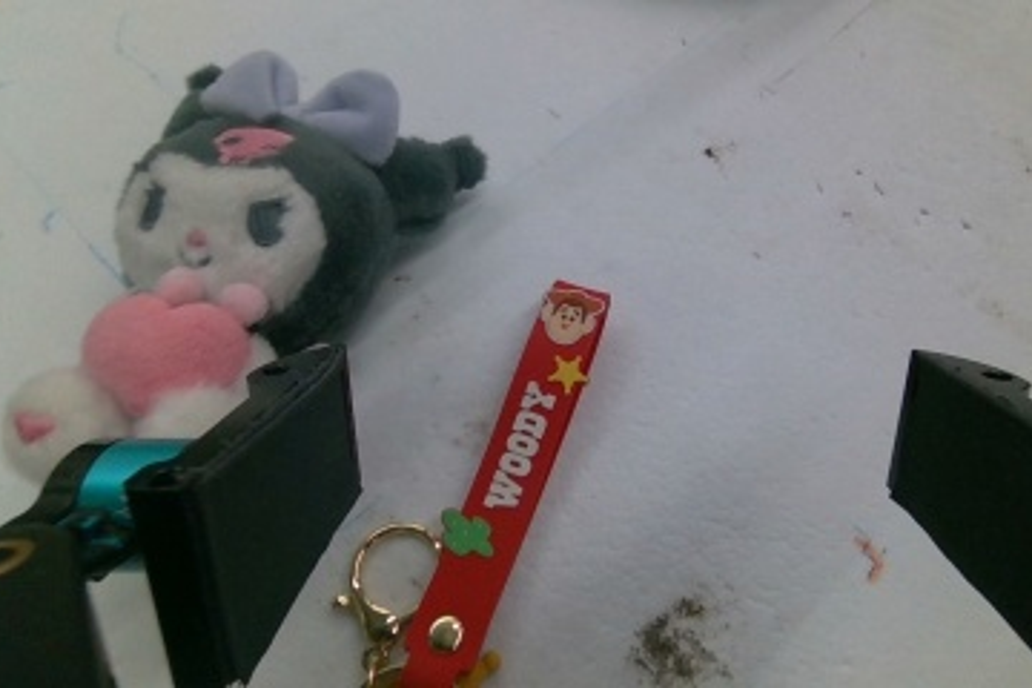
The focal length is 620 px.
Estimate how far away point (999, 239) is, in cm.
20.6
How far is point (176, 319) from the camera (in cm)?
12.5
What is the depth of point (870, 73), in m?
0.24
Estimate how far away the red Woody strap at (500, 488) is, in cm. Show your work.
Actual span ≈ 1.6 cm
Edge pixels: (476, 479), (538, 503)
Span in the image = √((538 − 476)² + (503 − 479)²) = 66 px
Depth = focal length × actual span ÷ span in the image = 620 × 1.6 ÷ 66 = 15.0 cm
